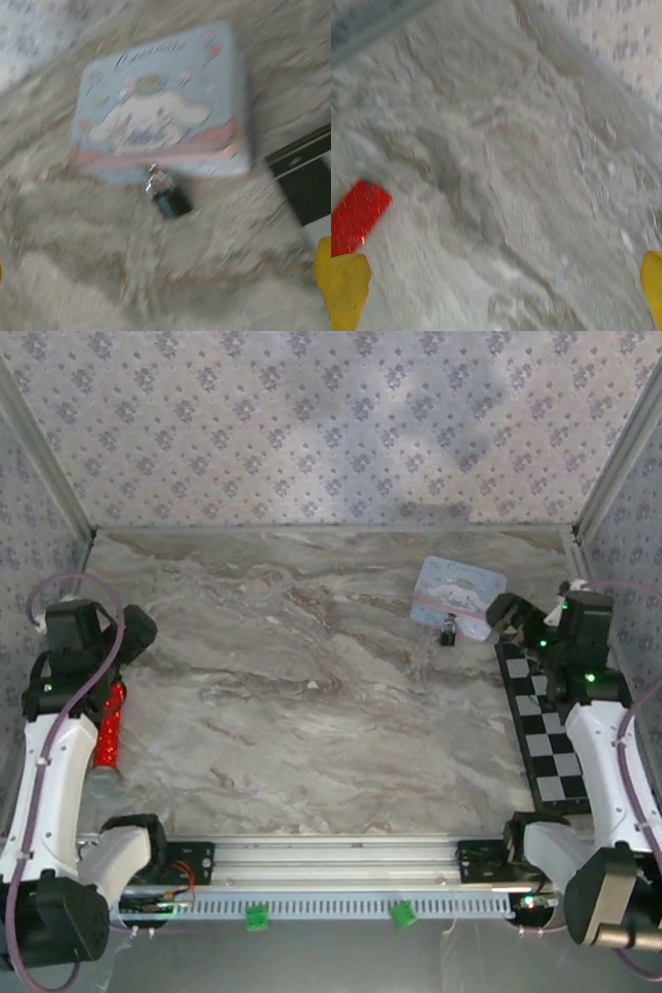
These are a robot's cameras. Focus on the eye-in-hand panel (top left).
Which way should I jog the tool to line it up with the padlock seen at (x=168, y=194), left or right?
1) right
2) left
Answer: 1) right
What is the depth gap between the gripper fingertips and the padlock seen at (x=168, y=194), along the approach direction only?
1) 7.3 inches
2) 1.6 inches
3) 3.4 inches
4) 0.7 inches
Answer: 1) 7.3 inches
